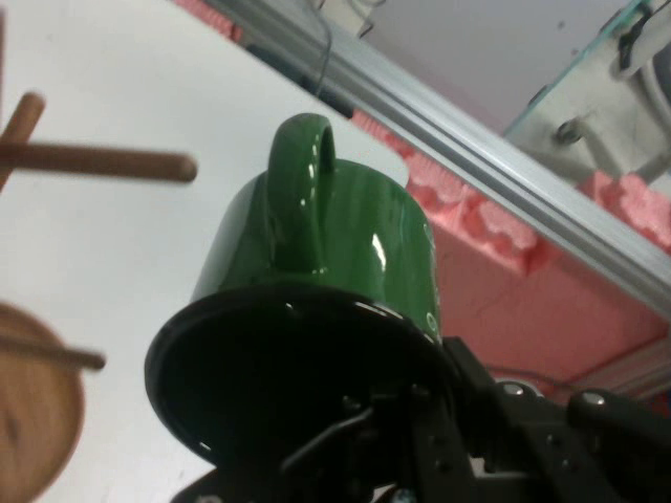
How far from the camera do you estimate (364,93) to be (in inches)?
34.09

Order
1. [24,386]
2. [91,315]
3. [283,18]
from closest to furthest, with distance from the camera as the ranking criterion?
1. [24,386]
2. [91,315]
3. [283,18]

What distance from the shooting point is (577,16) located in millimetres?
891

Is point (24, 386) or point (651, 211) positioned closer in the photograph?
point (24, 386)

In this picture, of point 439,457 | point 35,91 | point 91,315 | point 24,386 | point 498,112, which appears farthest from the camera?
point 498,112

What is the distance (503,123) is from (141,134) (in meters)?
0.670

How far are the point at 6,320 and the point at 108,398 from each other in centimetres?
8.3

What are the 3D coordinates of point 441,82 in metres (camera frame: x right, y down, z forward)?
(0.170, -0.272, 1.025)

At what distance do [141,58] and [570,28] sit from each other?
61.3 cm

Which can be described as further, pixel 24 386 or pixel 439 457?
pixel 24 386

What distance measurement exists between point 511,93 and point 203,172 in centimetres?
61.4

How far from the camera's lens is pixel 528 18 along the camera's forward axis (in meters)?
0.913

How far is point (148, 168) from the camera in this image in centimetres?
17.4

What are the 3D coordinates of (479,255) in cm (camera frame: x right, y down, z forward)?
(24.0, 0.7, 106.3)

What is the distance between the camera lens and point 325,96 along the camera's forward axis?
87.7cm

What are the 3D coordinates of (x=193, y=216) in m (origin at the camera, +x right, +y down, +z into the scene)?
(-0.121, -0.029, 0.538)

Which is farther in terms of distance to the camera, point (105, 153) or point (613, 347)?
point (613, 347)

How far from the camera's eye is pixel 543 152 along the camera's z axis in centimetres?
190.2

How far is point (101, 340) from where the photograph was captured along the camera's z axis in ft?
1.466

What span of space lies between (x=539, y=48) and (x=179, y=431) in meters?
0.906

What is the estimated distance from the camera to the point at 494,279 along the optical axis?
1.095m

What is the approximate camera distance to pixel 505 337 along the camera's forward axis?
47.59 inches

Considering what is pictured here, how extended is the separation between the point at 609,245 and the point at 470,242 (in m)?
0.214
